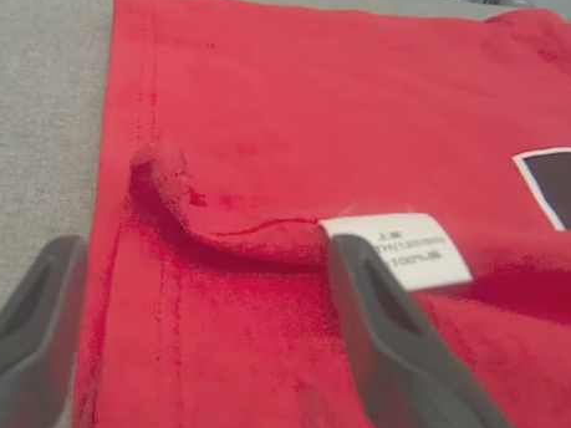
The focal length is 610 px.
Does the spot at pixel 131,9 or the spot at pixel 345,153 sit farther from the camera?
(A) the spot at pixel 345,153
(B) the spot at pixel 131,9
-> B
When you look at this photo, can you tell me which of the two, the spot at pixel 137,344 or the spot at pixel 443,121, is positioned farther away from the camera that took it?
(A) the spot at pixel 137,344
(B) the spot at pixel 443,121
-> B
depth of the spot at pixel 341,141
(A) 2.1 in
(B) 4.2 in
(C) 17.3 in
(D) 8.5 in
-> D
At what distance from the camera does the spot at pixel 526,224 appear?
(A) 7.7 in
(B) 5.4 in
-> A
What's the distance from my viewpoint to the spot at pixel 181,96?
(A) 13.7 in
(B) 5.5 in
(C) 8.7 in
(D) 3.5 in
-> C
